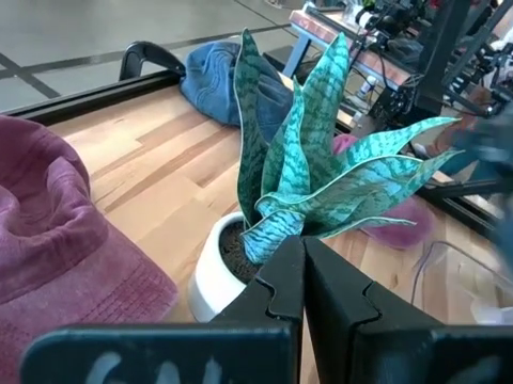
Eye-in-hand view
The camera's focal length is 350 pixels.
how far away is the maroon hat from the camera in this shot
about 23.3 cm
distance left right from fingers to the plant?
0.5 cm left
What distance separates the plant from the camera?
about 20.6 cm
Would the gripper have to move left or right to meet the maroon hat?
left
